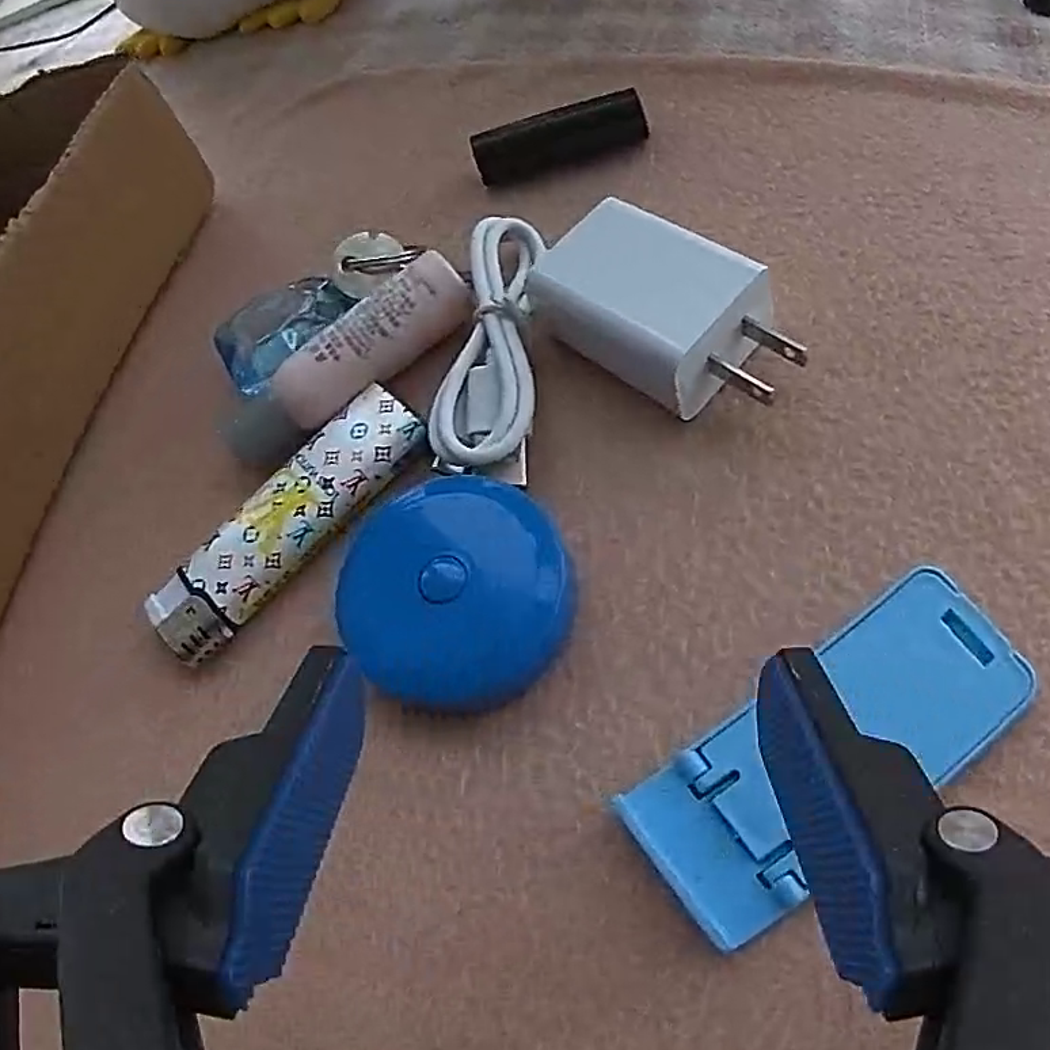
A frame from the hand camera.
Based on the image, is the blue round tape measure more than 30 mm across?
=> yes
Toward the blue round tape measure near x=459, y=579, how far does the patterned lighter near x=376, y=432 need to go in each camera direction: left/right, up/down, forward/back? (Unit: millimeters)
=> right: 23 mm, down: 29 mm, back: 31 mm
